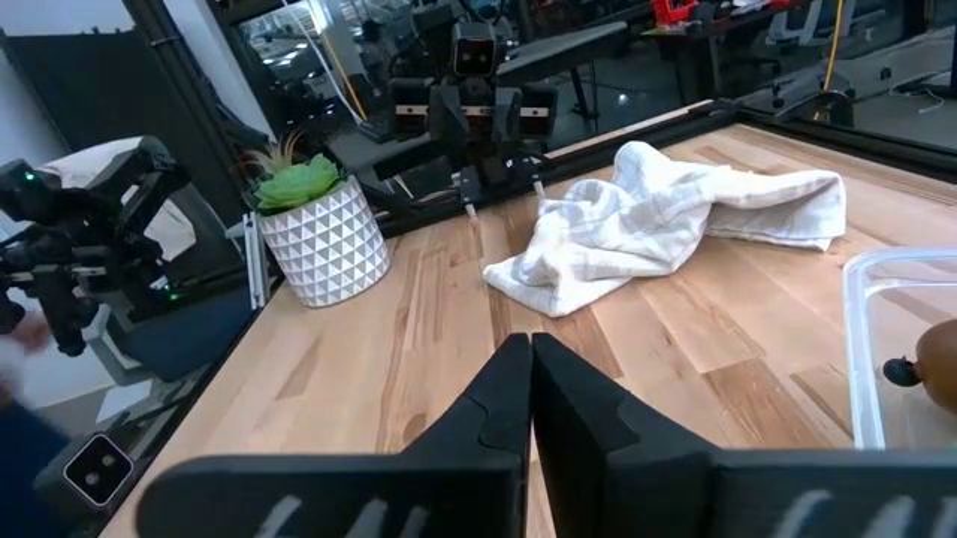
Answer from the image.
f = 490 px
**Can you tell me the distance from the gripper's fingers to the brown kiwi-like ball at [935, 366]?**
225 millimetres.

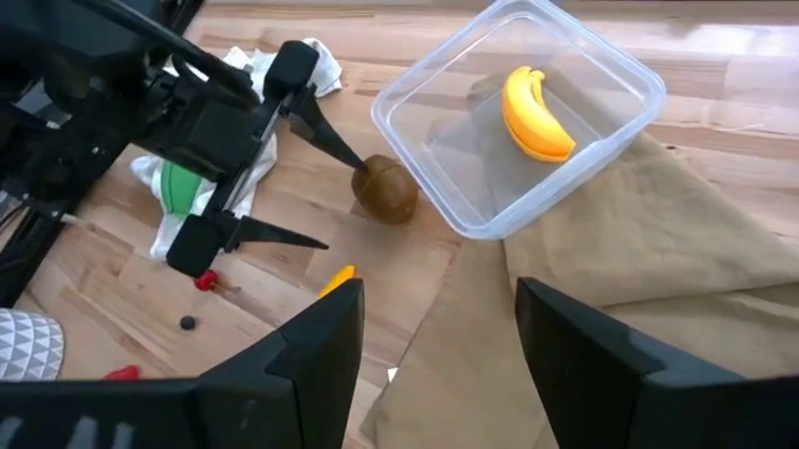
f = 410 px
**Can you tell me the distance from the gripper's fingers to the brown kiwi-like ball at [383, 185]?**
252 millimetres.

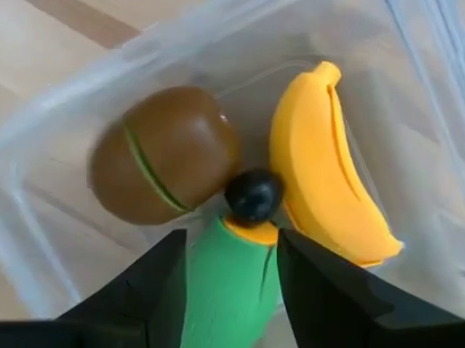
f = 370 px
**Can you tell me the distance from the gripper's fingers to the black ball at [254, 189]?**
48 millimetres.

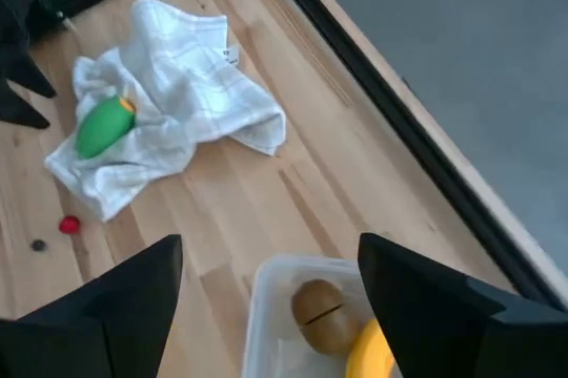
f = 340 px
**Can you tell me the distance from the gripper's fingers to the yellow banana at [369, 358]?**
250 millimetres.

